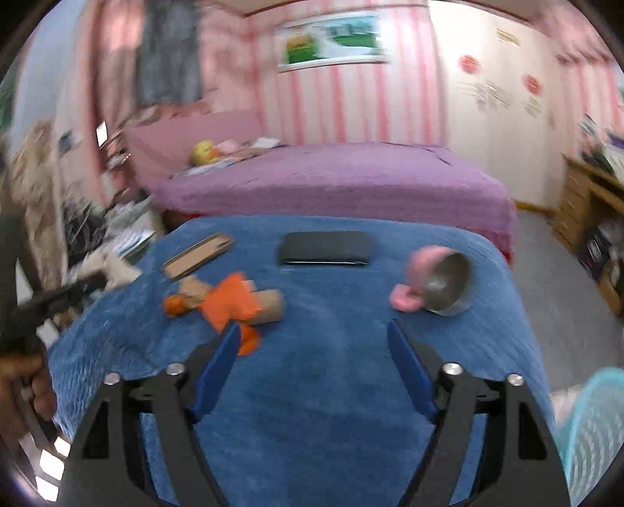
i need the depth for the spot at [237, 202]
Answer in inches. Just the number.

45.7

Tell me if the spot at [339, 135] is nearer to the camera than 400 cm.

yes

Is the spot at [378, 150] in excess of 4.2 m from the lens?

no

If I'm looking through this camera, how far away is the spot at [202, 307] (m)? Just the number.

0.278

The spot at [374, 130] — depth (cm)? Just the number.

248.6

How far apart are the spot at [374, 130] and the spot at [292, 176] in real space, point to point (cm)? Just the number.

196.5

